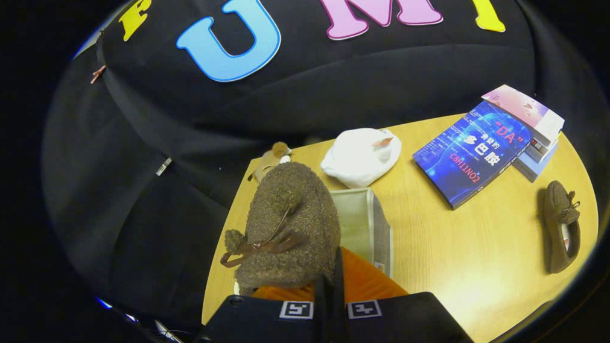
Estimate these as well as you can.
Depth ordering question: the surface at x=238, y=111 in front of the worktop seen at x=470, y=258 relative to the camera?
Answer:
Nope.
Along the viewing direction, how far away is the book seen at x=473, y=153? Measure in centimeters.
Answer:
30.2 centimeters.
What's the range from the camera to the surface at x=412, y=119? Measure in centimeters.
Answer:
59.9 centimeters.
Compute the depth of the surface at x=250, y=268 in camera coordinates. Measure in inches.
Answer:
3.9 inches.
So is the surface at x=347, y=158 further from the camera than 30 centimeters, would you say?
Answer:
Yep.
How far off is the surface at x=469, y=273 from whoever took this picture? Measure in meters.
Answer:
0.208 meters.
